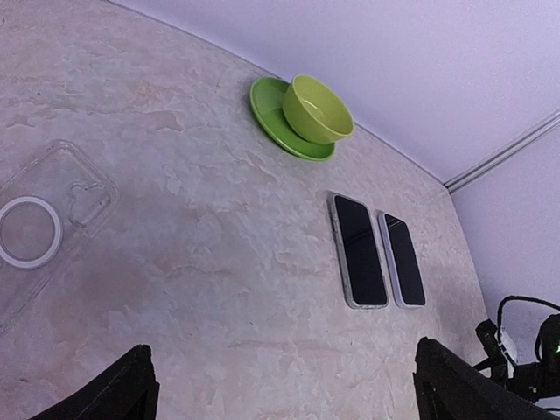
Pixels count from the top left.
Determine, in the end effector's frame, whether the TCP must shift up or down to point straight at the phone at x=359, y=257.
Move the gripper down.
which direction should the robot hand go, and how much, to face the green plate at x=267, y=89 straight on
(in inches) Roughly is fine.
1 inch left, then 2 inches up.
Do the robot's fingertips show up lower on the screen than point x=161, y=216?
Yes.
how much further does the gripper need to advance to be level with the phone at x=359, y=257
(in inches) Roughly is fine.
10 inches.
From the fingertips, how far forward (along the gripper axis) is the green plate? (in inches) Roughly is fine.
15 inches.
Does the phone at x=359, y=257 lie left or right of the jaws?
Right.
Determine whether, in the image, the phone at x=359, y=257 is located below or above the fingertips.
In the image, the phone at x=359, y=257 is above the fingertips.
